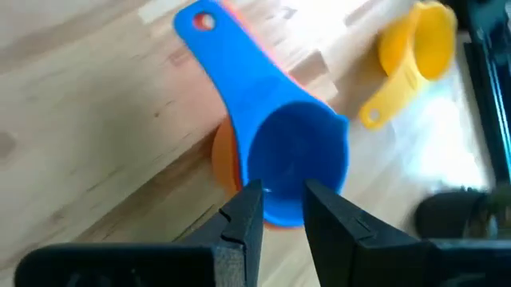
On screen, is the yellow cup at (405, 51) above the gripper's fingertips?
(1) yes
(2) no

1

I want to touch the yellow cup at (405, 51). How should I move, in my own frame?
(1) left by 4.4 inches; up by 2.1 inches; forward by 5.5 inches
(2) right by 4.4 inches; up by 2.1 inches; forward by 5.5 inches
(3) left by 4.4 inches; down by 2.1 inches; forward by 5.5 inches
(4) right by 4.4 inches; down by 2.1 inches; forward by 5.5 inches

2

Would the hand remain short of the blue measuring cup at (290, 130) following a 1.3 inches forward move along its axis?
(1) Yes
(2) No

1

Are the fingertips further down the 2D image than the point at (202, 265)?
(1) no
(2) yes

1

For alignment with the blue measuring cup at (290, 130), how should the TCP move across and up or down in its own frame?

right by 0.4 inches; up by 0.1 inches

